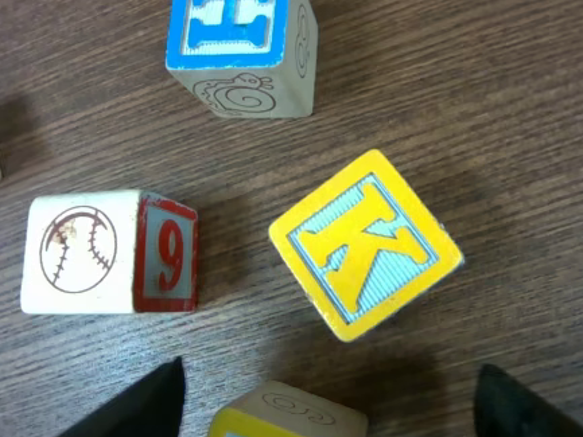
Depth of the spot at 226,100 from the viewer?
Answer:
12 centimetres
Could you estimate how far the spot at 104,245 is from the camera?
Answer:
10 centimetres
Which sits closer to the camera, the spot at 107,42 or the spot at 428,295, in this frame?
Answer:
The spot at 428,295
Find the depth of the spot at 152,133.
Answer:
14 centimetres
Give the depth of the spot at 148,105 relative to the camera.
Answer:
14 centimetres
please estimate depth for the spot at 187,172
Answer:
14 centimetres
How far is the spot at 226,100 to the spot at 187,172?
Answer:
3 centimetres
